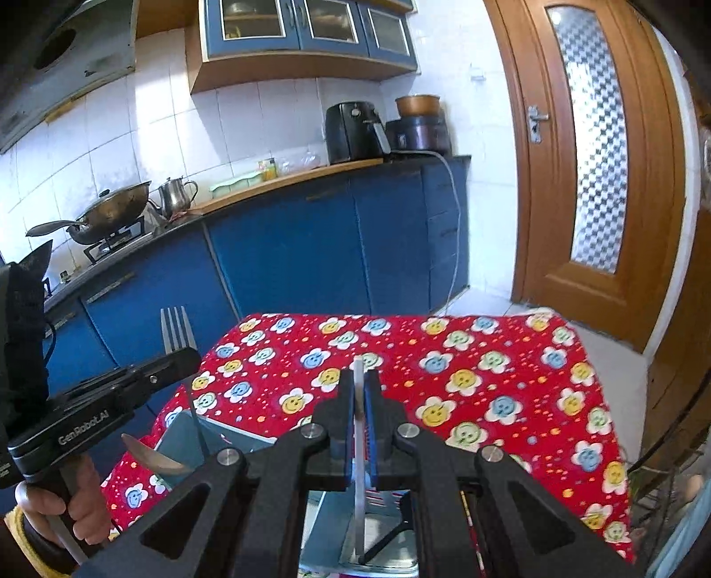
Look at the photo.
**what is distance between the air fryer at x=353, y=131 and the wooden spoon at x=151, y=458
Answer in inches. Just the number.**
45.6

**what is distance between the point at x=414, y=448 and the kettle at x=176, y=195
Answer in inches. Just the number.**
42.6

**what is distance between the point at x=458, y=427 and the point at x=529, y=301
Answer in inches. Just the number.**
53.0

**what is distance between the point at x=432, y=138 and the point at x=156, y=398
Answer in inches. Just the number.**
58.1

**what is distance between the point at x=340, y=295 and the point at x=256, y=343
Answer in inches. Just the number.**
20.7

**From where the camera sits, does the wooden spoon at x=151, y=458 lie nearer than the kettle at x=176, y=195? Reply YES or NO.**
YES

